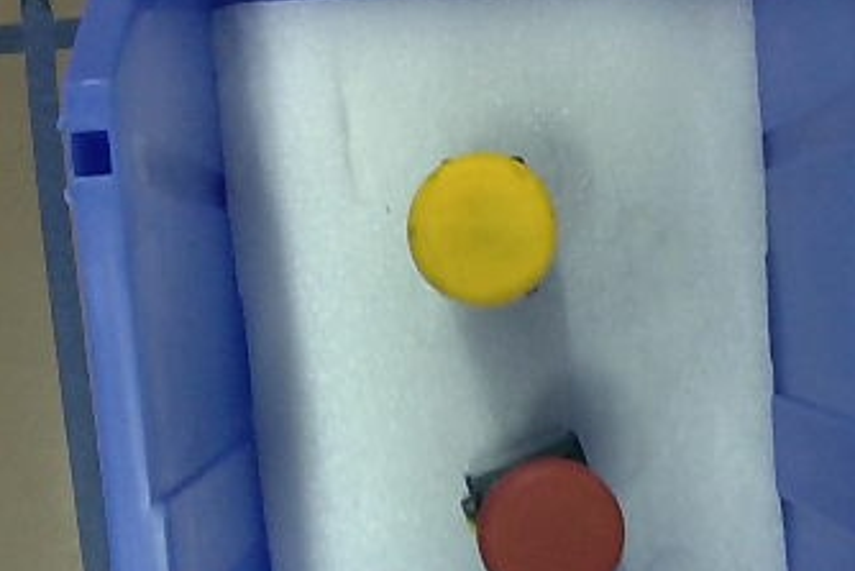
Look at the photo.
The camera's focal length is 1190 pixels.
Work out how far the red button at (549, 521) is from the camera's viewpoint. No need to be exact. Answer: 12 in
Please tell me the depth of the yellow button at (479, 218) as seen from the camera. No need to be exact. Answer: 12 in
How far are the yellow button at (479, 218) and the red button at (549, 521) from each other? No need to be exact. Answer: 3 in
